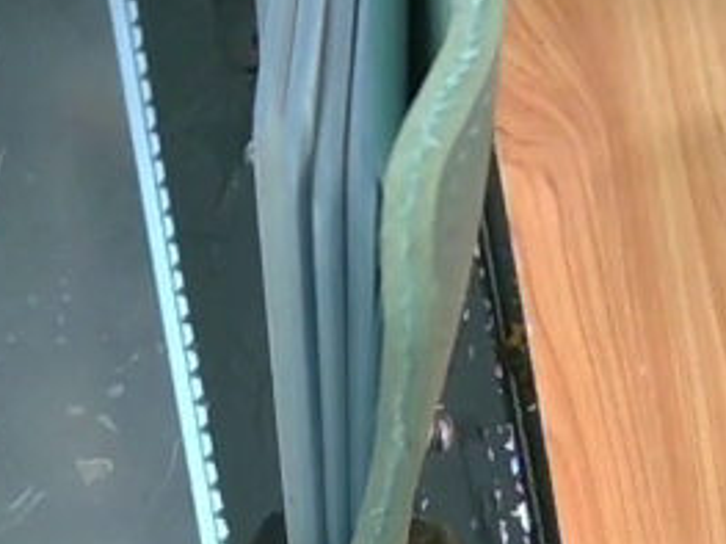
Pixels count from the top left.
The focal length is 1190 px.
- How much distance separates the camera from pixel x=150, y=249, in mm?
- 472 millimeters
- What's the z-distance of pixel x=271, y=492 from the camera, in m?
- 0.445 meters
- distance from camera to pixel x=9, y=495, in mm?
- 486 millimeters
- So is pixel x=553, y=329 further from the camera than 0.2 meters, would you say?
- yes
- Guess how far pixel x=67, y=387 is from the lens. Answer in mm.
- 480 millimeters
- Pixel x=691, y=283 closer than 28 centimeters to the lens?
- no
